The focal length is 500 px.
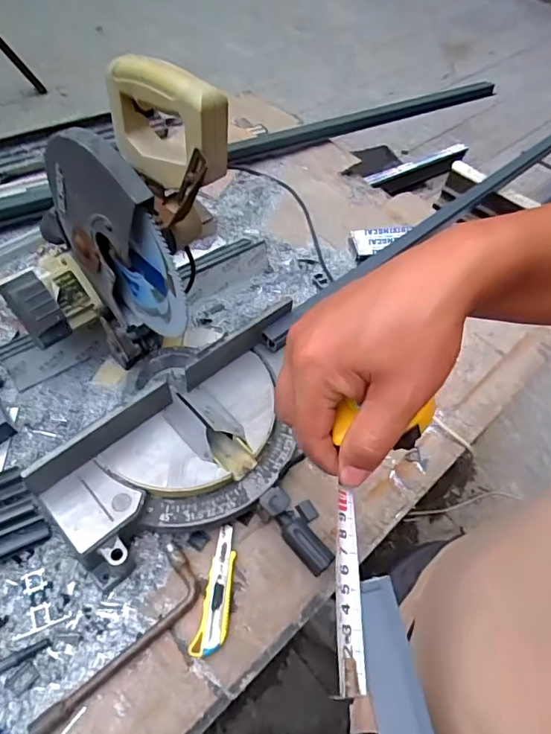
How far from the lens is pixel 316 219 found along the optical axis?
3.734ft

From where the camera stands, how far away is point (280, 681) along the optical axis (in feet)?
4.032

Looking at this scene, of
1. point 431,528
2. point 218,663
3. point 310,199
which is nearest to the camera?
point 218,663

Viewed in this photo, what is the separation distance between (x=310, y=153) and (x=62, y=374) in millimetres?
835

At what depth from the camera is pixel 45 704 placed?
610mm

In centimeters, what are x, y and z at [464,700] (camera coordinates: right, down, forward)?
(10.8, 19.1, 28.6)

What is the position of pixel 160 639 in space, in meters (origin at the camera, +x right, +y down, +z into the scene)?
(-0.150, 0.355, 0.653)

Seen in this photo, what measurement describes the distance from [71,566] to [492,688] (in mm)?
596

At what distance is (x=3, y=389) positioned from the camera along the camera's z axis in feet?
2.746

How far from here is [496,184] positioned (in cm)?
111.3

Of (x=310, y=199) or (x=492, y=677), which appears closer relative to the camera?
(x=492, y=677)

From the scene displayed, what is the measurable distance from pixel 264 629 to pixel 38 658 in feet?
0.946

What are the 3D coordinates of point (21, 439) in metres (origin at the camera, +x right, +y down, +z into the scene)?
(-0.401, 0.115, 0.788)

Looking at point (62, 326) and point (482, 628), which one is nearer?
point (482, 628)

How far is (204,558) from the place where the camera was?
28.27 inches

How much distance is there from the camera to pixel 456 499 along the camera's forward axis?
153.5 centimetres

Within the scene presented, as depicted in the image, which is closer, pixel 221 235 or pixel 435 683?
pixel 435 683

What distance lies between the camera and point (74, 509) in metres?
0.669

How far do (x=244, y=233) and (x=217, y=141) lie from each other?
60.5cm

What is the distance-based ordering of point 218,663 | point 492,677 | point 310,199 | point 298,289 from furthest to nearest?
1. point 310,199
2. point 298,289
3. point 218,663
4. point 492,677

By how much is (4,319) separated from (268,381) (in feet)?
1.675

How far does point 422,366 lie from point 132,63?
1.528 ft

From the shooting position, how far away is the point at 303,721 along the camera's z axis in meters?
1.205
